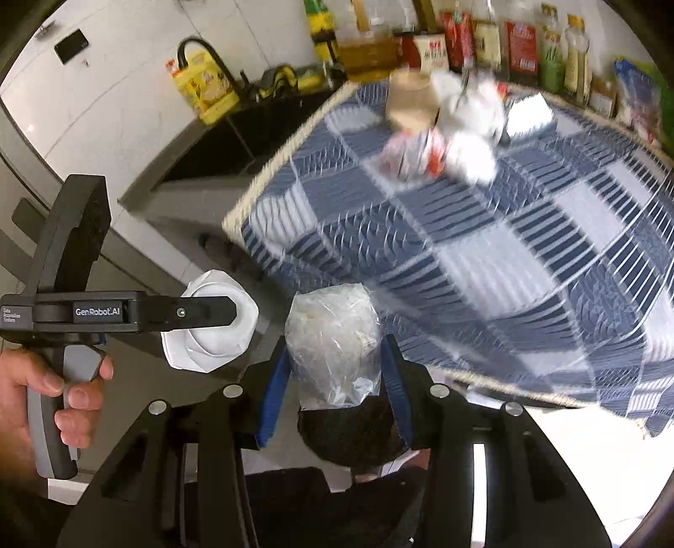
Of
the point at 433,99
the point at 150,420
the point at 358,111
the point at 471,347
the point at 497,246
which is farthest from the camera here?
the point at 358,111

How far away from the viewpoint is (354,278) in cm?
24.0

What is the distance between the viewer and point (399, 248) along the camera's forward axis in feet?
0.650

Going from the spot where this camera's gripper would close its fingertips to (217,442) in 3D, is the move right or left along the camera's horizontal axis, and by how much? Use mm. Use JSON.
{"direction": "left", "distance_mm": 32}

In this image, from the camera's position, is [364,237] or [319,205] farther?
[319,205]

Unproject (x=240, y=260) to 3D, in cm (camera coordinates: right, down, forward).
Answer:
(-18.8, -3.8, 49.7)

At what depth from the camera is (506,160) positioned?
211 millimetres

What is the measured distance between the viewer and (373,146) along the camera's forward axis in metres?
0.279

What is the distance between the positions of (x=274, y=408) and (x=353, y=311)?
5.3 centimetres

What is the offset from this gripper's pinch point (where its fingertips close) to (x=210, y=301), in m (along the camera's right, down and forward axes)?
(-0.072, -0.024, 0.007)

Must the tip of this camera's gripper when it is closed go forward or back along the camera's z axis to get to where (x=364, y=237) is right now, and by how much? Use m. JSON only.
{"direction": "forward", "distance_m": 0.085}

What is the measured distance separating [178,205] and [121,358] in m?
0.589

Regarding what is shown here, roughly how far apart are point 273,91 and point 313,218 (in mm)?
506

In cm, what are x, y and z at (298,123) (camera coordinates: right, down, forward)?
(-8.8, -38.5, 55.4)

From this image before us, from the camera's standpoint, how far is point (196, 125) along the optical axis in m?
0.587

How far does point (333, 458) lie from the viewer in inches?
16.29

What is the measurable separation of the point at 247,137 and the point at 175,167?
24.3cm

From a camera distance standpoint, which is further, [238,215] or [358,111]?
[358,111]

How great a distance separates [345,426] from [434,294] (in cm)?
44.5

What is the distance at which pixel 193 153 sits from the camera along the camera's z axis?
0.570m

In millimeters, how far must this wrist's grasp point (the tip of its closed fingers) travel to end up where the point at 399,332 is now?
247

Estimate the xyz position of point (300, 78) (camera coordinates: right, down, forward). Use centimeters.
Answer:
(-8.1, -48.5, 48.4)

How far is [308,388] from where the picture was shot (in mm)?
109

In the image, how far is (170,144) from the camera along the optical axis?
0.557 metres

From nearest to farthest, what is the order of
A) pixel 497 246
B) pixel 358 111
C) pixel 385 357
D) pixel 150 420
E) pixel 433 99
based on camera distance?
pixel 150 420, pixel 385 357, pixel 497 246, pixel 433 99, pixel 358 111

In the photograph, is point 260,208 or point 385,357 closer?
point 385,357

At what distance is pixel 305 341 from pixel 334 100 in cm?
44.5
